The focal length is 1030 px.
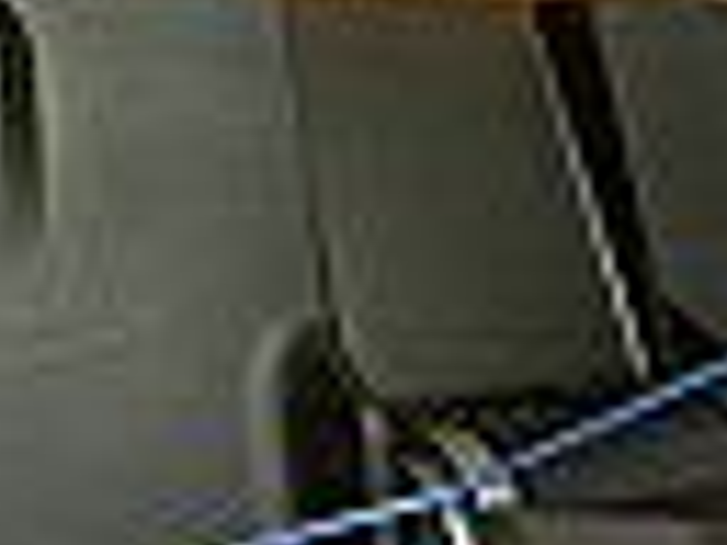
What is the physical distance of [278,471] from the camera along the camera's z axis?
44.5 centimetres

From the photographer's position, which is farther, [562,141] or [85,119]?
[562,141]

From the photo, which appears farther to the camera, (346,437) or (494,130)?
(494,130)

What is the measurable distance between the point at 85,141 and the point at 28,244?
5.4 cm

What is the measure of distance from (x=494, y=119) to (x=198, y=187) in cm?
20.0

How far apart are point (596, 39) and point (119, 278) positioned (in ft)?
1.022

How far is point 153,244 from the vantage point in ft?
1.507

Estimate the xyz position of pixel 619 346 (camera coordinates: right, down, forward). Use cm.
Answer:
(14.0, 4.0, 57.2)

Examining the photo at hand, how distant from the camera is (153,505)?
1.409ft

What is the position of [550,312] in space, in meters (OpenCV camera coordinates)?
(0.102, 0.021, 0.563)

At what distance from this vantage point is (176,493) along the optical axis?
43.3cm

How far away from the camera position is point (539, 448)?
39.4 cm

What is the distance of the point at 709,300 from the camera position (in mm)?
568

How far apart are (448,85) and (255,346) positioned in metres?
0.215

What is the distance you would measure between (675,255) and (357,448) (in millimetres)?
237

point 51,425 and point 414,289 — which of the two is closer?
point 51,425

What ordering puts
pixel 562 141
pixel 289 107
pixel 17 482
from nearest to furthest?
pixel 17 482 < pixel 289 107 < pixel 562 141

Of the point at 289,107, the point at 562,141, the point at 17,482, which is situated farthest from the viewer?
the point at 562,141

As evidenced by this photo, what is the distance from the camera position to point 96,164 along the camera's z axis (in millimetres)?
459

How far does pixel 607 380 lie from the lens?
562 mm

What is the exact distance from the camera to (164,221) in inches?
18.25

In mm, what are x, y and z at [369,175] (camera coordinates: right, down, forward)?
(3, -52, 549)

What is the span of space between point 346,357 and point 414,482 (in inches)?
3.13
